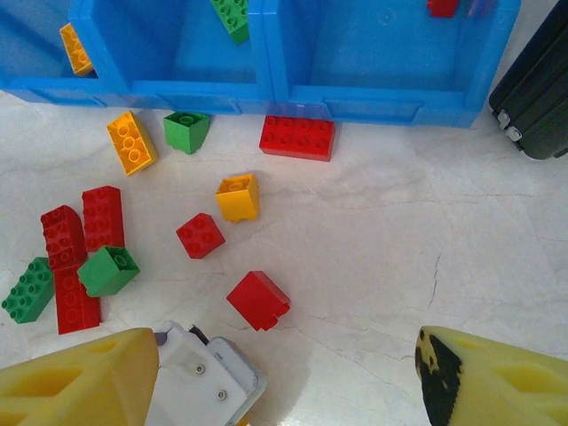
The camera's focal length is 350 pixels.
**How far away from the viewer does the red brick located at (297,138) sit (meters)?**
0.310

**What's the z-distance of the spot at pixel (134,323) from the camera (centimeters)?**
34.4

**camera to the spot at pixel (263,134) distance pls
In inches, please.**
12.6

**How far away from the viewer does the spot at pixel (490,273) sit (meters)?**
0.274

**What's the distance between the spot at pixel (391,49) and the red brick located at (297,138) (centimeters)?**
12.1

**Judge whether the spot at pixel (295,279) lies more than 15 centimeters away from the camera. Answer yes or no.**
yes

